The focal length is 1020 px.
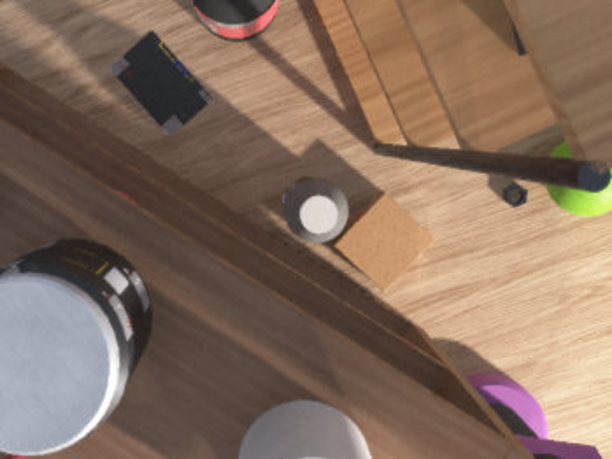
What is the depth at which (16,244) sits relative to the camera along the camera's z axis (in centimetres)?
56.2

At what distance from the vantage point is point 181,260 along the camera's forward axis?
0.57m

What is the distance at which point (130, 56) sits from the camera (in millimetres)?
932

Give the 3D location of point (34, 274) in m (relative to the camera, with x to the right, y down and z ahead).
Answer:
(-0.120, 0.020, 0.441)

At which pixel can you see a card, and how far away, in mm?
[160,83], 936 mm

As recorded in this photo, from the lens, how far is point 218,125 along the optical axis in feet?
3.10

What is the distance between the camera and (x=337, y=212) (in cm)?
82.7

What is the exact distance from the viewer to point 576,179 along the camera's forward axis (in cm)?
35.8

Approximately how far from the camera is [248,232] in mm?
938

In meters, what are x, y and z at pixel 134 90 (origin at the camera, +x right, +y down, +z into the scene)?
(-0.160, -0.130, 0.936)

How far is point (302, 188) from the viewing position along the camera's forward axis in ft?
2.81
